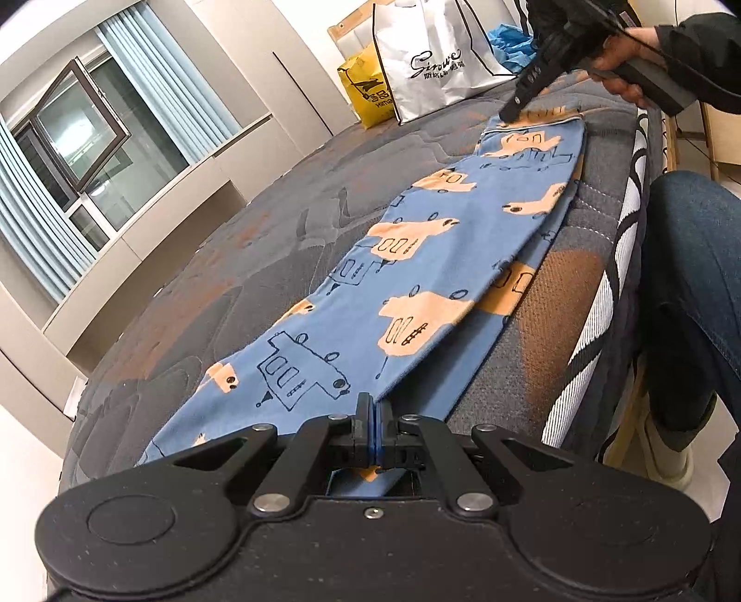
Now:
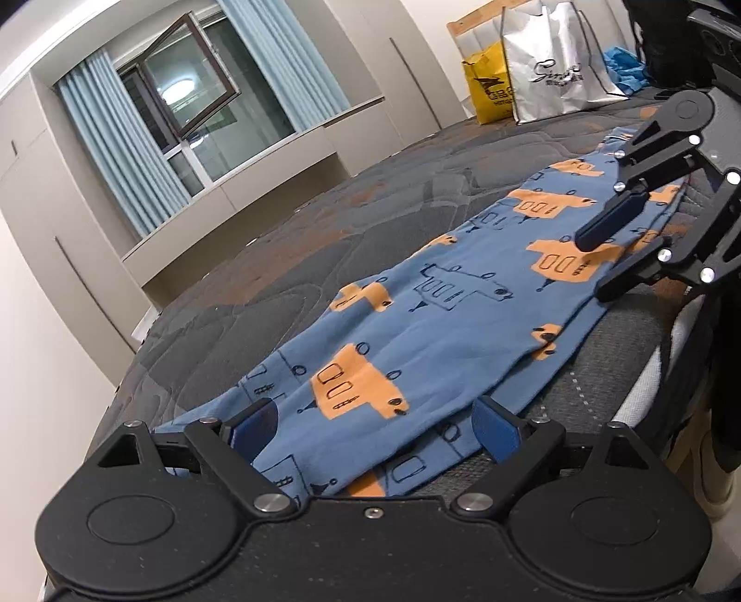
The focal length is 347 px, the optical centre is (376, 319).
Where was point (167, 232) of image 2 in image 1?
[80, 293]
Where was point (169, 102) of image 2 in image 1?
[65, 155]
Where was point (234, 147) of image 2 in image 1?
[135, 188]
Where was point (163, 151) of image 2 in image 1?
[64, 209]
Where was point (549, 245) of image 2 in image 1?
[401, 305]
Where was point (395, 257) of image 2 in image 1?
[262, 321]
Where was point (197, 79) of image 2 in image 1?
[90, 125]
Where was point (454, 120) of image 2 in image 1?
[344, 125]
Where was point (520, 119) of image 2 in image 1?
[402, 119]
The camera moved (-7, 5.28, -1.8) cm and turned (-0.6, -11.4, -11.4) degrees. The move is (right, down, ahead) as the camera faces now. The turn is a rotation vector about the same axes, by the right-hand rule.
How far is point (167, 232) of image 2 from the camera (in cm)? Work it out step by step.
In image 1: (80, 293)
Lens distortion: too large to triangulate
Depth by eye ≈ 155.9 cm
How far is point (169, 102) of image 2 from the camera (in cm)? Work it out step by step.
In image 1: (65, 155)
Lens distortion: too large to triangulate
Depth by eye ≈ 184.3 cm
